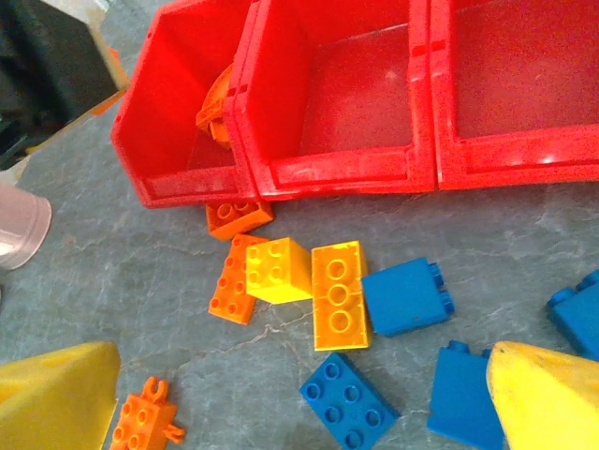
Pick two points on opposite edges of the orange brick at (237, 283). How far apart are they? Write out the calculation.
Physical size ≈ 6.3 cm
Endpoints: (227, 319), (252, 236)
Apparent size = √((252 − 227)² + (319 − 236)²) = 87 px
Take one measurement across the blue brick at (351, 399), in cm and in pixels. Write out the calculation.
Physical size ≈ 3.2 cm
Endpoints: (325, 425), (369, 383)
Apparent size = √((369 − 325)² + (425 − 383)²) = 61 px
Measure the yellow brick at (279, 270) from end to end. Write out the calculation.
Physical size ≈ 4.2 cm
Endpoints: (247, 270), (310, 270)
Apparent size = 310 − 247 = 63 px
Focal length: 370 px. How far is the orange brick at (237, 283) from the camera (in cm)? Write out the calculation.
Distance from the camera = focal length × physical size ÷ apparent size = 370 × 6.3 ÷ 87 = 26.8 cm
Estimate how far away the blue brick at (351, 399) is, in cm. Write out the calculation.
Distance from the camera = focal length × physical size ÷ apparent size = 370 × 3.2 ÷ 61 = 19.4 cm
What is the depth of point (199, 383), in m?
0.265
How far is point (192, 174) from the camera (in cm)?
28.4
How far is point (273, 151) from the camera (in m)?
0.262
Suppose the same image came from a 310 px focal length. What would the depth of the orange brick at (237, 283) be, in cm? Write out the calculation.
Distance from the camera = focal length × physical size ÷ apparent size = 310 × 6.3 ÷ 87 = 22.4 cm
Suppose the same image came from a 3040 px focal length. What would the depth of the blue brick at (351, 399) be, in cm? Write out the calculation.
Distance from the camera = focal length × physical size ÷ apparent size = 3040 × 3.2 ÷ 61 = 159.5 cm
